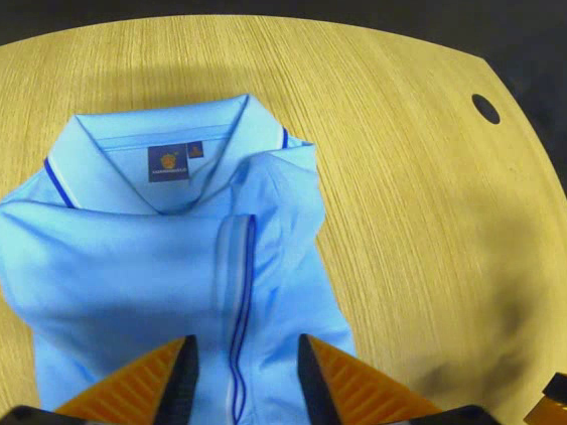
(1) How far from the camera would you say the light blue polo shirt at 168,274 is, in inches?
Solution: 7.0
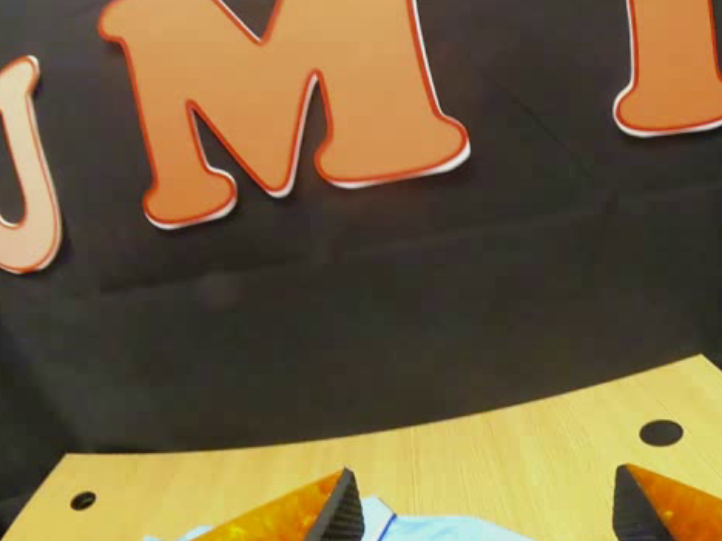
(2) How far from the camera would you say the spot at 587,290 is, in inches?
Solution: 21.0
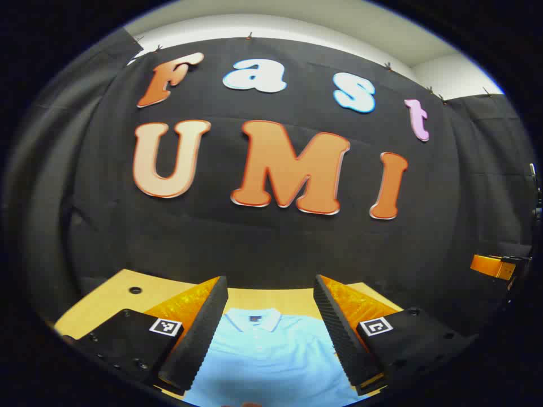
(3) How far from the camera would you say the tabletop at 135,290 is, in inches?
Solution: 18.7
